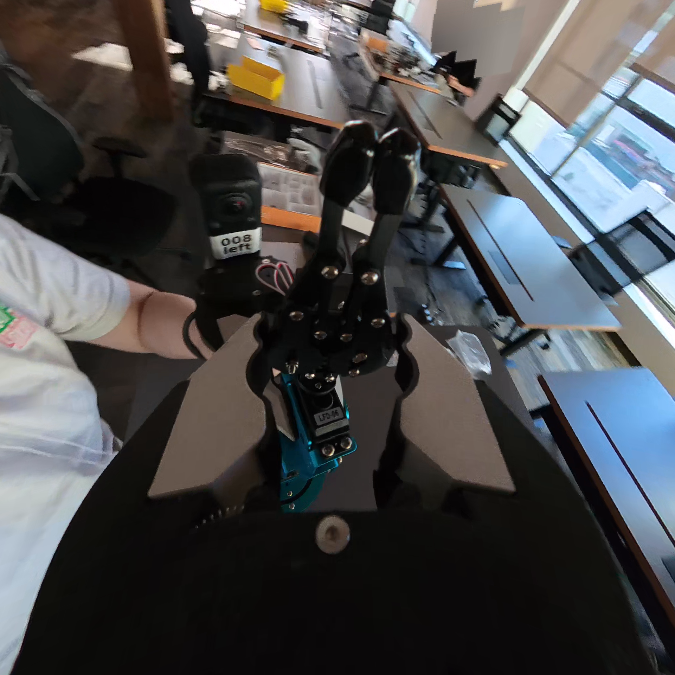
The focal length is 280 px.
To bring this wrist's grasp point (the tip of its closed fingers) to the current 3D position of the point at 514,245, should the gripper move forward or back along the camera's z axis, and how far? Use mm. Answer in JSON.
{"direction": "forward", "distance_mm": 1655}

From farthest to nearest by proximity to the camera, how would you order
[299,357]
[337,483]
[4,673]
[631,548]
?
[631,548]
[337,483]
[4,673]
[299,357]

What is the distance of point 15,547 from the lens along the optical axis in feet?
0.796

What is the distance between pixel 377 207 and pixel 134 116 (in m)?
3.741

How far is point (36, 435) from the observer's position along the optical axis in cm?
27.1

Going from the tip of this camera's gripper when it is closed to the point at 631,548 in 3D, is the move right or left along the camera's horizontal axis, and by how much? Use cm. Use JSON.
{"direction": "right", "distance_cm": 100.5}

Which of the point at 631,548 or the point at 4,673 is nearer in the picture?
the point at 4,673

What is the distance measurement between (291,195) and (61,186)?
3.334 feet

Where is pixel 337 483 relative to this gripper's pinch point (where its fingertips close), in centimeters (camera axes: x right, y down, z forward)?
(0.1, 24.3, 29.3)

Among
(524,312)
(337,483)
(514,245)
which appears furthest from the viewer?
(514,245)

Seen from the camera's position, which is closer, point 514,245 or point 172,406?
point 172,406

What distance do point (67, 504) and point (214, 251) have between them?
0.998 ft

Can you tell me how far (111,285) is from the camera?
369 mm

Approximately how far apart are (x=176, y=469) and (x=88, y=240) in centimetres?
164.7

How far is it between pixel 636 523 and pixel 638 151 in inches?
139.44

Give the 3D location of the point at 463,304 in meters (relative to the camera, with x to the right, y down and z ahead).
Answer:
(1.072, -0.280, 2.409)

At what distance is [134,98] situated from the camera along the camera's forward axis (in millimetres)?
2761

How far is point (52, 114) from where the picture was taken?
1.201 metres

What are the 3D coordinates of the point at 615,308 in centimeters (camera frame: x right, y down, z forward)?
(260.3, -27.5, 265.6)

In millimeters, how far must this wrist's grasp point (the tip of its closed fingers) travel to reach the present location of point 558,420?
1505

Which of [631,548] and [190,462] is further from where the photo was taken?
[631,548]

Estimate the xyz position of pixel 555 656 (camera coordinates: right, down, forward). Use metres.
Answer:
(0.029, 0.043, 0.038)

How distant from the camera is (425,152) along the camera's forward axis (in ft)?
7.609

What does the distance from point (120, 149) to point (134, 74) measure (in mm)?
1812

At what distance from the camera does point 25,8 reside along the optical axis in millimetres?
3134

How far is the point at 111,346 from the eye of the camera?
40.9 centimetres

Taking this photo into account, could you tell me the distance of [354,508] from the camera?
435 mm
